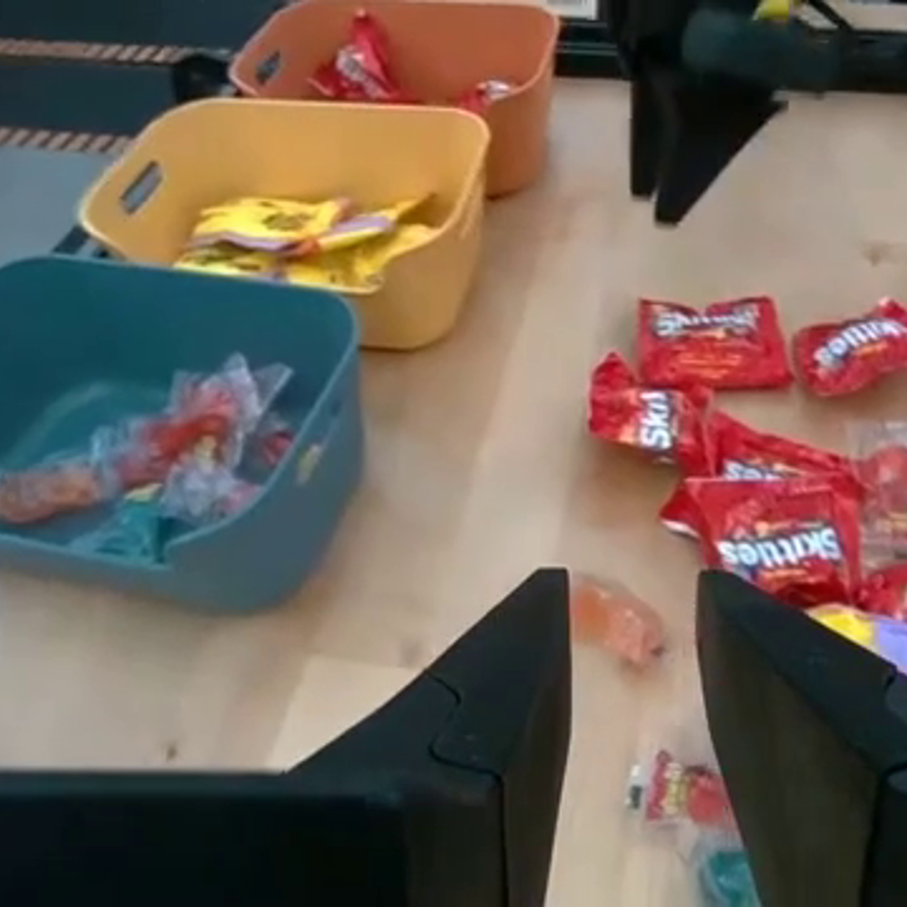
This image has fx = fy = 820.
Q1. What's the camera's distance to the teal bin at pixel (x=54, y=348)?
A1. 419 millimeters

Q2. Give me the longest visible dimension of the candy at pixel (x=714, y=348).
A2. 80 millimeters

